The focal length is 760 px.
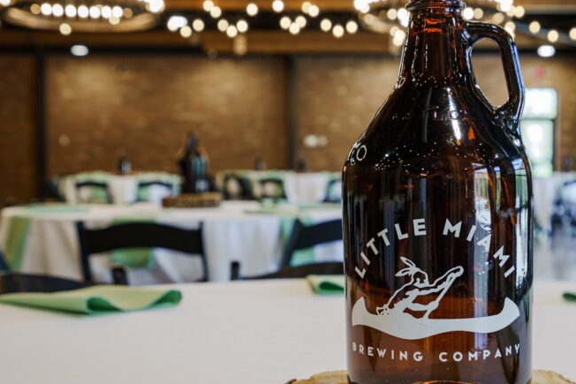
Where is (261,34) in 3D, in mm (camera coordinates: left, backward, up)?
(537, -15519, 3186)

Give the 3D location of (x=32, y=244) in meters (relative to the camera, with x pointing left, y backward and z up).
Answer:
(1.13, -3.44, -0.23)

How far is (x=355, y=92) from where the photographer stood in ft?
53.0

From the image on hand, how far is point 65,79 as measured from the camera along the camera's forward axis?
55.3ft

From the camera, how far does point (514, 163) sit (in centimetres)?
55

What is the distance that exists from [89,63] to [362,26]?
19.8 ft

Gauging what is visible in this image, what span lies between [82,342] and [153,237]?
1.32 meters

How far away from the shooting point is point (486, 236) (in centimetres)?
54

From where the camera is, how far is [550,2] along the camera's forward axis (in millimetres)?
11784

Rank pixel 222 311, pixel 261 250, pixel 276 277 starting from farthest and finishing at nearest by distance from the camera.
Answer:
1. pixel 261 250
2. pixel 276 277
3. pixel 222 311

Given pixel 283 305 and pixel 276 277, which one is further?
pixel 276 277

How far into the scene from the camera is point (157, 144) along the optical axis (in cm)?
1692

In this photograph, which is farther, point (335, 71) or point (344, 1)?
point (335, 71)

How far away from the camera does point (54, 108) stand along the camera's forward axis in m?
16.9

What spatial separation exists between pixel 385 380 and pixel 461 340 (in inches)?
2.5

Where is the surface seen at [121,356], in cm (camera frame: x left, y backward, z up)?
(20, -92, -20)

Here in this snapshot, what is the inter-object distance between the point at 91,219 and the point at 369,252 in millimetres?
3030

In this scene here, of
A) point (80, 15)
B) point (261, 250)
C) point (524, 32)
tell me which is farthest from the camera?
point (524, 32)

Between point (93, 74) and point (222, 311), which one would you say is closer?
point (222, 311)

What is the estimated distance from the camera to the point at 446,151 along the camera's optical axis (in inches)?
21.3

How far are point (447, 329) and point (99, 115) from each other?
1696cm

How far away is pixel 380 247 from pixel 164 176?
1010 centimetres

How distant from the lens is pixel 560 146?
1602 centimetres
